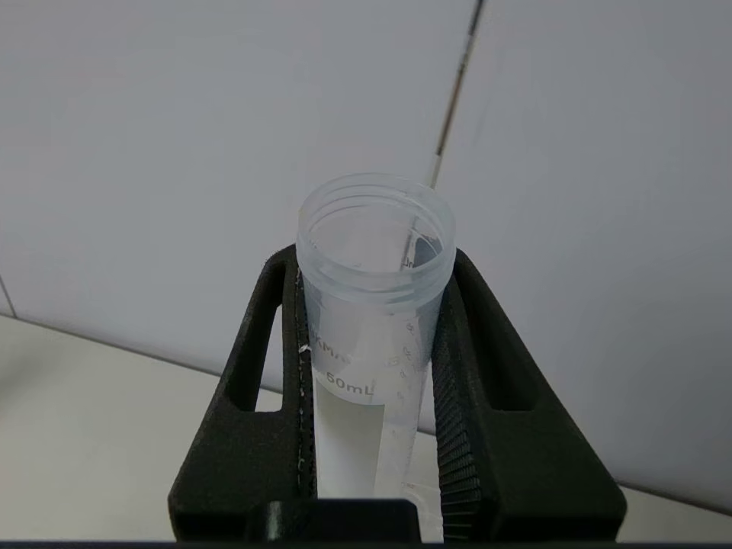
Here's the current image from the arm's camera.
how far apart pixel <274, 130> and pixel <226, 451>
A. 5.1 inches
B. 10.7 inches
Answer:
B. 10.7 inches
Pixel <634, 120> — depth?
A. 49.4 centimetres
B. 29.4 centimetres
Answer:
B. 29.4 centimetres
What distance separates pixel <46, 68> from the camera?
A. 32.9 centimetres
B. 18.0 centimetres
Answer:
A. 32.9 centimetres
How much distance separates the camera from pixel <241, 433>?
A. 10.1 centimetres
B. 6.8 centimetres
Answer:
A. 10.1 centimetres
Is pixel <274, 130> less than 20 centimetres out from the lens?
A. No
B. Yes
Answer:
A. No
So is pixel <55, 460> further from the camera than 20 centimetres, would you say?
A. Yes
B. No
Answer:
A. Yes
